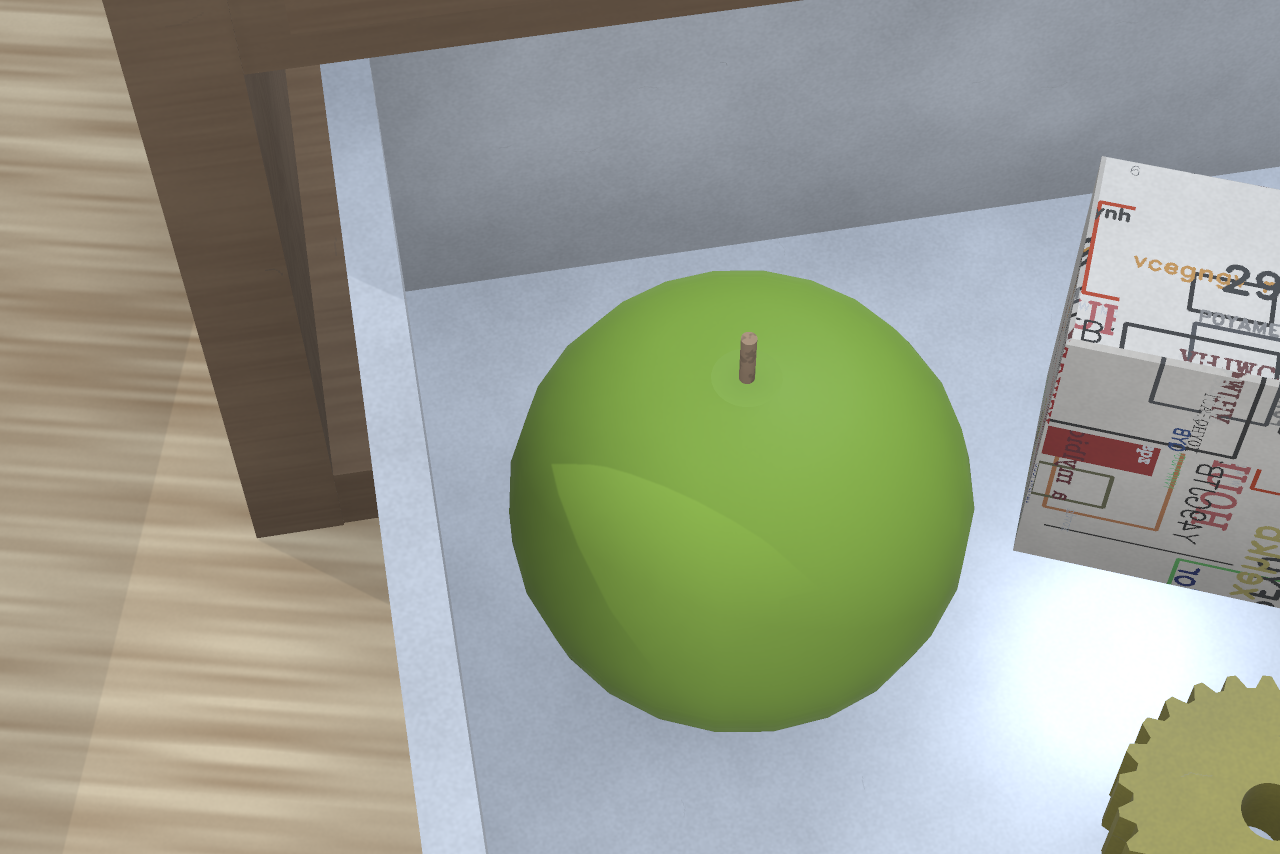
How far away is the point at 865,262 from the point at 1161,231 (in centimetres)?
9.0

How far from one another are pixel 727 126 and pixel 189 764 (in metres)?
0.15

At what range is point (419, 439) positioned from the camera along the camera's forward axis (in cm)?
32.2

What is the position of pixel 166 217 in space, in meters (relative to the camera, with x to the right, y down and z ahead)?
(-0.075, -0.033, 0.354)

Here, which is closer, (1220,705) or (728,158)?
(1220,705)

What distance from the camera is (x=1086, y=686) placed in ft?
1.29

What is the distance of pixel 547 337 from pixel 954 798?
0.12 metres

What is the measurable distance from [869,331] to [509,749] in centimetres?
9.8

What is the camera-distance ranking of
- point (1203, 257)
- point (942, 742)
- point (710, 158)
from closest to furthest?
point (1203, 257), point (942, 742), point (710, 158)

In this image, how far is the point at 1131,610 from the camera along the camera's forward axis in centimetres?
40.2

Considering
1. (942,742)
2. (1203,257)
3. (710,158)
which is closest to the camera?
(1203,257)

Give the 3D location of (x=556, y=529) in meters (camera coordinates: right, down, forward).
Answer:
(-0.013, 0.016, 0.350)

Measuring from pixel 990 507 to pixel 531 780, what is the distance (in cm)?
10.0

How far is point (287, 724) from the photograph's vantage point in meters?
0.41

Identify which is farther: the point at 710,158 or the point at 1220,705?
the point at 710,158

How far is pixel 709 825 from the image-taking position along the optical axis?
38.0cm

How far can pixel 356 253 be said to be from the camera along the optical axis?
341 mm

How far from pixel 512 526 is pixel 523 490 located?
0.034 ft

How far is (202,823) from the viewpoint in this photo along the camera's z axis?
403mm

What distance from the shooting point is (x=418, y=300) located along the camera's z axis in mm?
443

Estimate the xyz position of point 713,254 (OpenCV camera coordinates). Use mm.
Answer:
(15, -35, 449)

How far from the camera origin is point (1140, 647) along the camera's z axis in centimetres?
39.8
